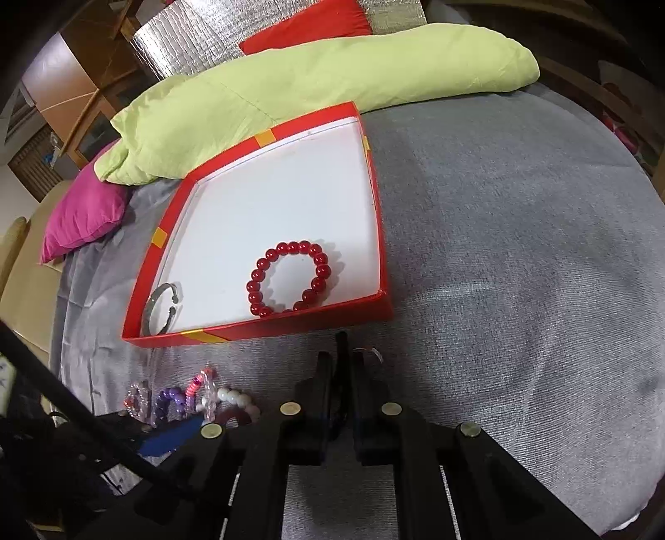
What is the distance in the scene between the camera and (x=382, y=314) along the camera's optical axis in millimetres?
136

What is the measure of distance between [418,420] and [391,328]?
0.071 meters

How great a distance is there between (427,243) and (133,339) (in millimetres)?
268

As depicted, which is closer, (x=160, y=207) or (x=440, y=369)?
(x=440, y=369)

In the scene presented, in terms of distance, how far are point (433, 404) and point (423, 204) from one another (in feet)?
0.459

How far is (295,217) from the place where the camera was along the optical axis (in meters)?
0.205

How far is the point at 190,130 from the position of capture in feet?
1.004

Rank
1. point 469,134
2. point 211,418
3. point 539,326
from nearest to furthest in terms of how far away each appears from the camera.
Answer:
1. point 539,326
2. point 211,418
3. point 469,134

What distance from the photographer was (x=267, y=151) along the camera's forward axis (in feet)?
0.970

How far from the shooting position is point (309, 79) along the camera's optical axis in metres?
0.258

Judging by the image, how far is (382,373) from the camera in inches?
5.14

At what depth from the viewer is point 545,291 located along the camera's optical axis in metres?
0.116

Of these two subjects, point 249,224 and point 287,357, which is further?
point 249,224

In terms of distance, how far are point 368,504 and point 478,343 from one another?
106 millimetres

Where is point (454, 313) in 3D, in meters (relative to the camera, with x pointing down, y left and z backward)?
(0.012, -0.066, -0.132)

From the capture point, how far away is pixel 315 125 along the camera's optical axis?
0.892 ft

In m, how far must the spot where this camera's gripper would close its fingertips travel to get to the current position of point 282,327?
0.042

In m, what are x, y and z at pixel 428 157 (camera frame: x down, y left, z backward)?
(-0.126, -0.085, -0.202)

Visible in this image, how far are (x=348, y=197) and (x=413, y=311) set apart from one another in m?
0.110

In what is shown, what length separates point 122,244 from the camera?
427 mm

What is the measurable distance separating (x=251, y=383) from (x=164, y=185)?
0.508m

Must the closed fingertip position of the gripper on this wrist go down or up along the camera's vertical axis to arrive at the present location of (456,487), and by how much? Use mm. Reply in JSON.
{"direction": "down", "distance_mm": 23}

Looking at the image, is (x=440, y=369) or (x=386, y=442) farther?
(x=440, y=369)

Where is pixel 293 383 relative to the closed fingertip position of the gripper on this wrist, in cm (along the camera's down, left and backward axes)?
(1.8, 2.7, -1.5)

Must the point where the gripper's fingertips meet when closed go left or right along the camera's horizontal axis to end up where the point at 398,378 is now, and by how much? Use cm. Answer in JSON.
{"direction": "right", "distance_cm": 3.1}

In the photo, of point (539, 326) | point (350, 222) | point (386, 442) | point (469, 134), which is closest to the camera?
point (386, 442)

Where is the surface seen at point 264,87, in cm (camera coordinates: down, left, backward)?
(-29.8, 10.5, -26.9)
